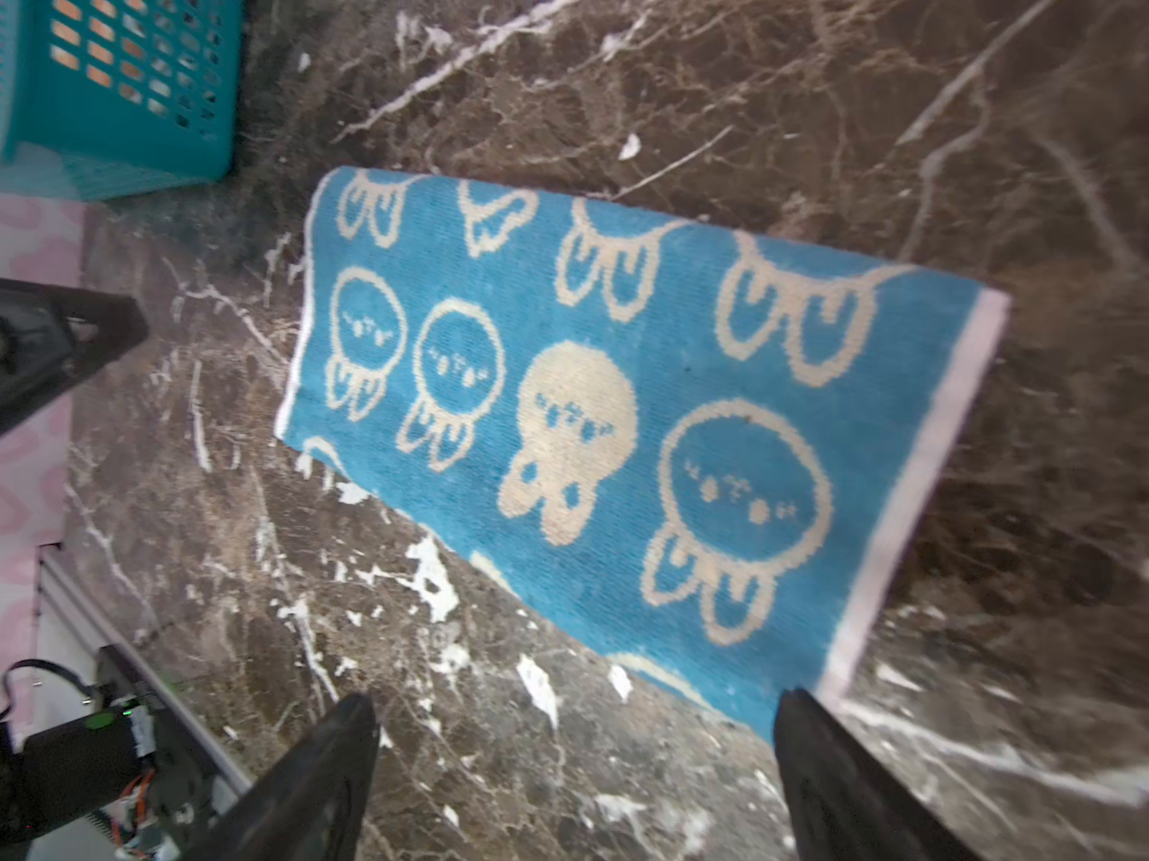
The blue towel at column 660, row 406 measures 137mm across.
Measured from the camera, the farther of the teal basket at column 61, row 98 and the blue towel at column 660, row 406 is the teal basket.
